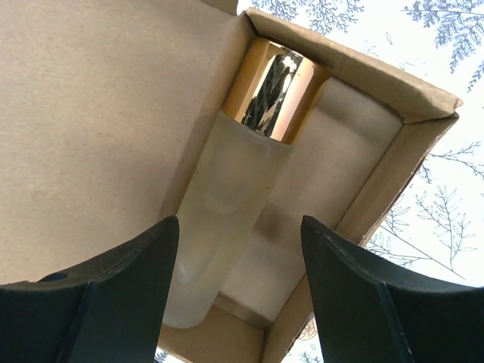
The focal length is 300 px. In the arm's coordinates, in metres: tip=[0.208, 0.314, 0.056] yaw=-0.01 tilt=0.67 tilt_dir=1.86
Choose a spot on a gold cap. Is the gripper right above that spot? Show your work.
Gold cap: at (276, 87)
Going straight down, the gripper lands at: (243, 217)
Offset right in the image ≈ 0.016 m
Offset up in the image ≈ 0.064 m
Image right, in the arm's axes = (cos(yaw), sin(yaw)) = (cos(-0.01), sin(-0.01)) = (1.000, -0.010)
Image up, in the arm's axes = (-sin(yaw), cos(yaw)) = (0.010, 1.000)
Move = offset right × image right + offset up × image up = 0.016 × (1.000, -0.010) + 0.064 × (0.010, 1.000) = (0.017, 0.064) m
Goal = tip + move = (0.208, 0.314) + (0.017, 0.064) = (0.225, 0.378) m
Length of the move = √(0.017² + 0.064²) = 0.066 m
Lined up (within 0.02 m)? 0.066 ≥ 0.02, so no
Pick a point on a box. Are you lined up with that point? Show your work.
Box: at (115, 87)
Going straight down, the gripper lands at: (243, 217)
Offset right in the image ≈ -0.043 m
Offset up in the image ≈ 0.064 m
Image right, in the arm's axes = (cos(yaw), sin(yaw)) = (cos(-0.01), sin(-0.01)) = (1.000, -0.010)
Image up, in the arm's axes = (-sin(yaw), cos(yaw)) = (0.010, 1.000)
Move = offset right × image right + offset up × image up = -0.043 × (1.000, -0.010) + 0.064 × (0.010, 1.000) = (-0.042, 0.064) m
Goal = tip + move = (0.208, 0.314) + (-0.042, 0.064) = (0.166, 0.378) m
Length of the move = √((-0.042)² + 0.064²) = 0.077 m
Lined up (within 0.02 m)? 0.077 ≥ 0.02, so no
